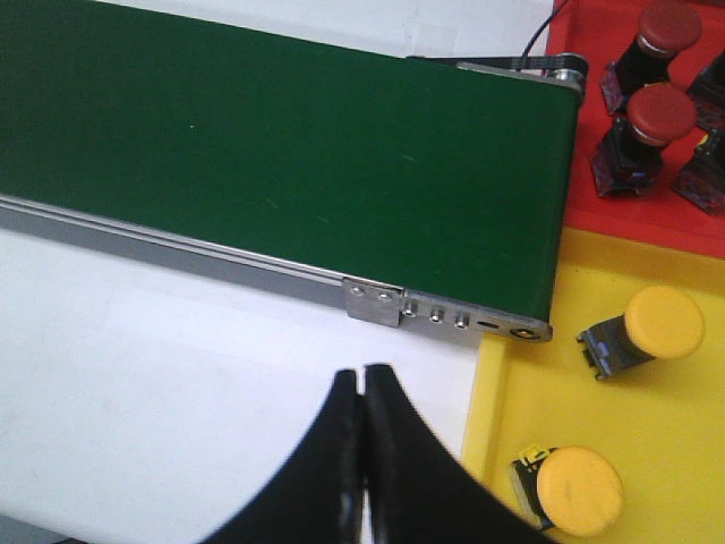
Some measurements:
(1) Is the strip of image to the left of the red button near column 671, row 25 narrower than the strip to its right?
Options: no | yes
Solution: no
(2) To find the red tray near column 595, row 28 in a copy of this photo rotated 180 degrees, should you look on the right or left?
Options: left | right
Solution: left
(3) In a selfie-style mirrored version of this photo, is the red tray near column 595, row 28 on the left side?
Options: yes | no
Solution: yes
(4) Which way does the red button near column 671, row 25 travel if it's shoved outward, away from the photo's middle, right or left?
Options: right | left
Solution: right
